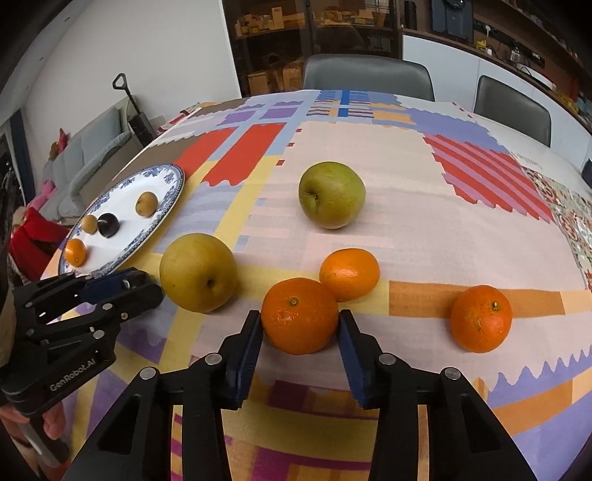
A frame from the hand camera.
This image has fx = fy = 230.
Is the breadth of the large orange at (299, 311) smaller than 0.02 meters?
No
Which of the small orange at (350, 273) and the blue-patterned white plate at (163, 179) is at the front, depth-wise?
The small orange
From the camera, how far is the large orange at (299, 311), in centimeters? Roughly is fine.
10 centimeters
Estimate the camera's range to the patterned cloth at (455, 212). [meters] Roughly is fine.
0.17 meters
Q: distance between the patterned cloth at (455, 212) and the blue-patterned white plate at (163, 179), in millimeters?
336 millimeters
